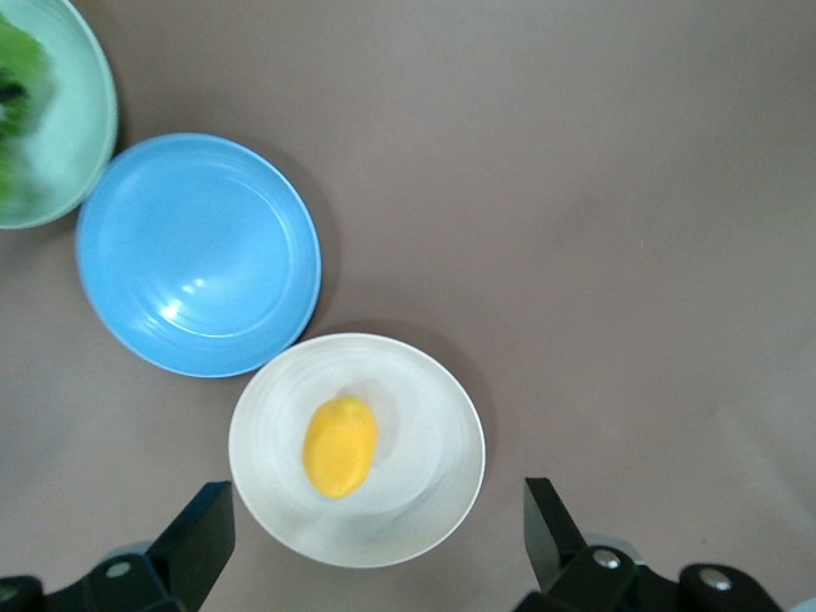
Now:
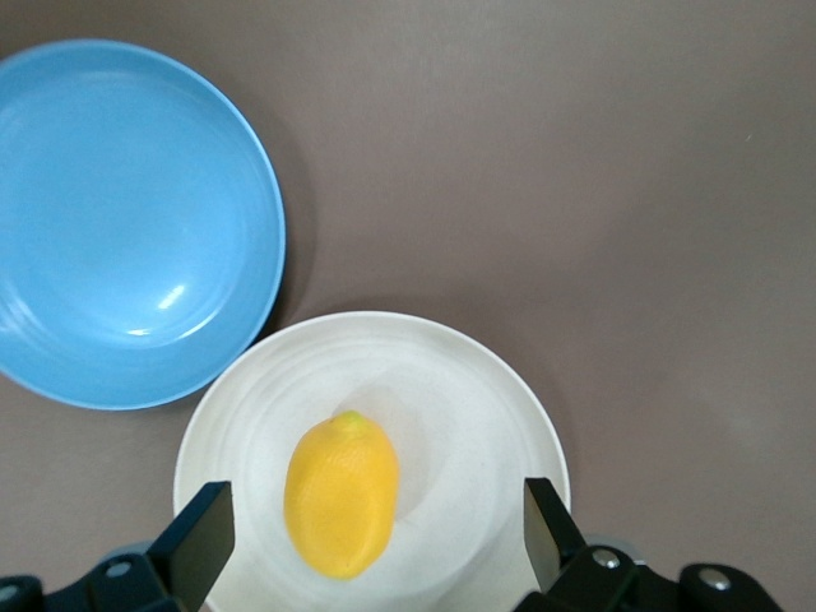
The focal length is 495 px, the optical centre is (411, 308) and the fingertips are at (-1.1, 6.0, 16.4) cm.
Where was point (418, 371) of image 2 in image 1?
[398, 372]
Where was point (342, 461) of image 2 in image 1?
[342, 428]
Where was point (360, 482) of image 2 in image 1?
[352, 442]
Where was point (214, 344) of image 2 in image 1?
[264, 340]
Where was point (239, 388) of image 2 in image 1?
[277, 370]
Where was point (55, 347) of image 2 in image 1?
[156, 329]
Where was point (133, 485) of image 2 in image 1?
[200, 424]
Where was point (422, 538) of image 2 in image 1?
[388, 478]
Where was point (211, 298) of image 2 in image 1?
[263, 309]
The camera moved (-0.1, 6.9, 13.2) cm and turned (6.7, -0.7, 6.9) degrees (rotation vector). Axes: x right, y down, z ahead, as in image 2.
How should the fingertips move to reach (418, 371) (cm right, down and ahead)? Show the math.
Same point in image 1: (398, 372)
Lens distortion: small
Without the rotation = (398, 372) rotated by (-6.7, 0.7, -6.9) degrees = (415, 433)
Disparity in y = 433 - 371 = 62 px
Pixels from centre = 433 - 308 = 125 px
Depth = (focal length · move down - pixels from centre · move ahead) / disparity = (495 · 6.9 - 125 · 13.2) / 62 = (3415.5 - 1650) / 62 = 1765.5 / 62 = 28.5 cm
Right of the camera = (x - centre x) · depth / focal length = (418 - 411) · 28.5 / 495 = 0.4 cm
Down from the camera = (y - centre y) · depth / focal length = (371 - 308) · 28.5 / 495 = 3.6 cm
From the fingertips = (right, down, depth) - fingertips = (0.4, 3.6, 28.5) - (-1.1, 6.0, 16.4) = (1.5, -2.4, 12.1) cm
Would the fingertips close on that exact spot? no
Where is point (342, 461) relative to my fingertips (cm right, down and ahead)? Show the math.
Same point in image 1: (342, 428)
Lens distortion: small
Without the rotation = (342, 428) rotated by (-6.7, 0.7, -6.9) degrees = (365, 498)
Disparity in y = 498 - 461 = 37 px
Pixels from centre = 498 - 308 = 190 px
Depth = (focal length · move down - pixels from centre · move ahead) / disparity = (495 · 6.9 - 190 · 13.2) / 37 = (3415.5 - 2508) / 37 = 907.5 / 37 = 24.5 cm
Right of the camera = (x - centre x) · depth / focal length = (342 - 411) · 24.5 / 495 = -3.4 cm
Down from the camera = (y - centre y) · depth / focal length = (461 - 308) · 24.5 / 495 = 7.6 cm
From the fingertips = (right, down, depth) - fingertips = (-3.4, 7.6, 24.5) - (-1.1, 6.0, 16.4) = (-2.3, 1.6, 8.1) cm
Would the fingertips close on that exact spot? no
